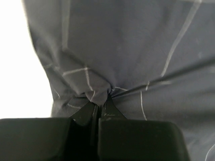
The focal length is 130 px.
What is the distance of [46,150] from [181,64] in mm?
142

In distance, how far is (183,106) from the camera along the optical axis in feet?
0.494

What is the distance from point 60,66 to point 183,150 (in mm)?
118

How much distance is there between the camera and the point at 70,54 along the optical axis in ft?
0.407

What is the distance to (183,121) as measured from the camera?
0.157m

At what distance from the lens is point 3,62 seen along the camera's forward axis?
166 millimetres

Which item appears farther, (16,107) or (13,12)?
(16,107)

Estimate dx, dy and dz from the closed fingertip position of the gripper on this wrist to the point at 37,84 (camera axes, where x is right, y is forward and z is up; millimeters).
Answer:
(-91, 32, 12)

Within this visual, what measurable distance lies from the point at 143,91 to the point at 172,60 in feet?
0.141

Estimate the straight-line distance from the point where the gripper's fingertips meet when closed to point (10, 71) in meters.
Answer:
0.127

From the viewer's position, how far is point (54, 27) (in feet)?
0.383

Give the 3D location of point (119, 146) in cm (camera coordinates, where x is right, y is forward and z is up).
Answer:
(0.3, 3.0, -1.5)

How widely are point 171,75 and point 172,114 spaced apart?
0.048 meters

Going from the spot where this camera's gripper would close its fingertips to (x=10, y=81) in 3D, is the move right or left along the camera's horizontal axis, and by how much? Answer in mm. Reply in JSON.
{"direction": "left", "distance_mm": 124}

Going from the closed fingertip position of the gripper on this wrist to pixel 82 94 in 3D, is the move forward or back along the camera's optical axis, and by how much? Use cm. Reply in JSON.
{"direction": "back", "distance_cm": 2.4}

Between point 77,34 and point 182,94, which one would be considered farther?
point 182,94

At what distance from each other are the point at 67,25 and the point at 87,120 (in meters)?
0.085

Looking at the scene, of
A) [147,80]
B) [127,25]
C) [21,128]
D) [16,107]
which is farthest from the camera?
[16,107]

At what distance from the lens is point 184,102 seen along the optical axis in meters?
0.149

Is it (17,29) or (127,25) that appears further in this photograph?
(17,29)

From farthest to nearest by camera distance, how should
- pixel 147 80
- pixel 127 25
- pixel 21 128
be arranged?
pixel 147 80, pixel 127 25, pixel 21 128

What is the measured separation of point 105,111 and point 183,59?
0.098 metres

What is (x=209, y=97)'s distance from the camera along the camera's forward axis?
5.84 inches

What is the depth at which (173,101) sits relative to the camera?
0.485ft

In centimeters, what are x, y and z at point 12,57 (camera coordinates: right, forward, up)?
(-12.1, 16.7, 3.1)

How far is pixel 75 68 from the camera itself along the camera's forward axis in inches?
5.01

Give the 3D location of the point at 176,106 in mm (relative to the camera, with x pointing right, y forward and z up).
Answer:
(79, 150, -28)
